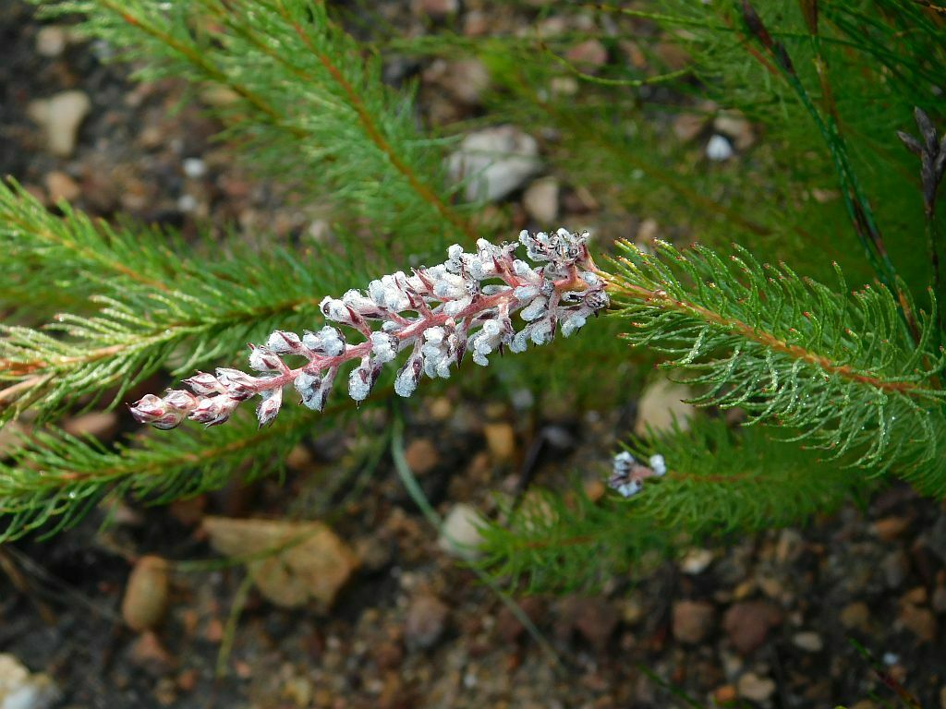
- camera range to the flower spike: 24 centimeters
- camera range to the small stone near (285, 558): 41 centimeters
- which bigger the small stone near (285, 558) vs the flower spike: the flower spike
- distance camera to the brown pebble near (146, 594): 41 centimeters
